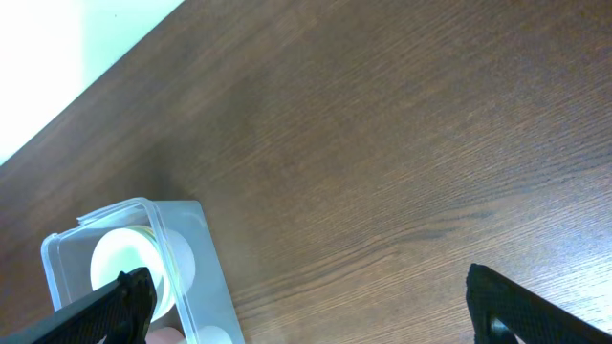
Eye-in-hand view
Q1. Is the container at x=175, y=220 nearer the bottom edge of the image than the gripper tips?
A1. No.

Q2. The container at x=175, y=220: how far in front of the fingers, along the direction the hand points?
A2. About 227 mm.

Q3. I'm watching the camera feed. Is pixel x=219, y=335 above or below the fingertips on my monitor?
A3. Pixel x=219, y=335 appears below the fingertips in the picture.

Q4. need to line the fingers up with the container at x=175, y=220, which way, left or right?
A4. The answer is left.

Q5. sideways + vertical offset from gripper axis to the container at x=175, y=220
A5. Shift 149 mm to the left and 128 mm down.

